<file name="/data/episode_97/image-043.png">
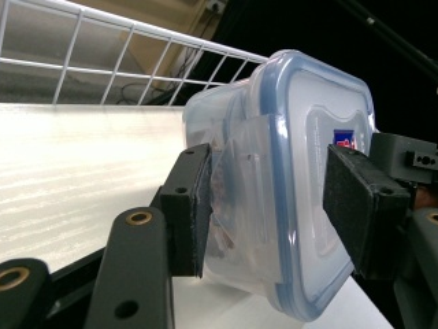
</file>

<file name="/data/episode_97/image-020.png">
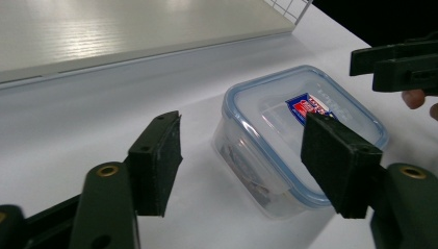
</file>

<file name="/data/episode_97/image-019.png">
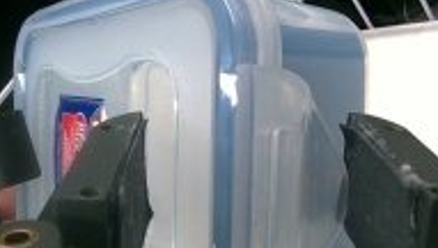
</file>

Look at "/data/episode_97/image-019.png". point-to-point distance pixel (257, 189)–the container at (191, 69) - 25 mm
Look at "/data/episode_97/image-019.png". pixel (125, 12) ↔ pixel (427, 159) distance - 73 mm
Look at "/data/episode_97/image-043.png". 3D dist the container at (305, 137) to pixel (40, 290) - 84 mm
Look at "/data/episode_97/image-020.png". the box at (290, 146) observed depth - 135 mm
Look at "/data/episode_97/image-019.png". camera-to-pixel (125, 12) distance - 116 mm
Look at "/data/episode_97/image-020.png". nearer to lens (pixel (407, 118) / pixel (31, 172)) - Pixel (31, 172)
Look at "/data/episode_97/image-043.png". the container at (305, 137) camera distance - 102 mm
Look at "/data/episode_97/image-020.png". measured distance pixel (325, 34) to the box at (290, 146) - 357 mm
